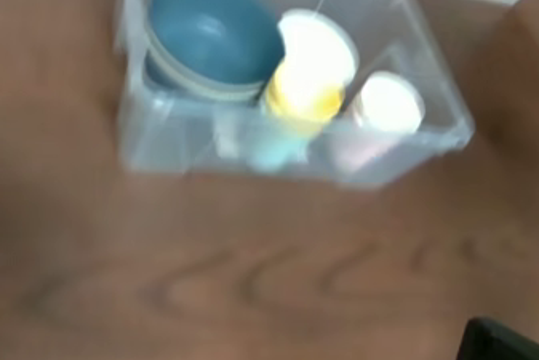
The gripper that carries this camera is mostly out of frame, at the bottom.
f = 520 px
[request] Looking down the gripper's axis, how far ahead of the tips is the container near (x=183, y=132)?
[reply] 38.4 cm
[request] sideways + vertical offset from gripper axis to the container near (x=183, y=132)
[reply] left 1.5 cm and down 11.7 cm
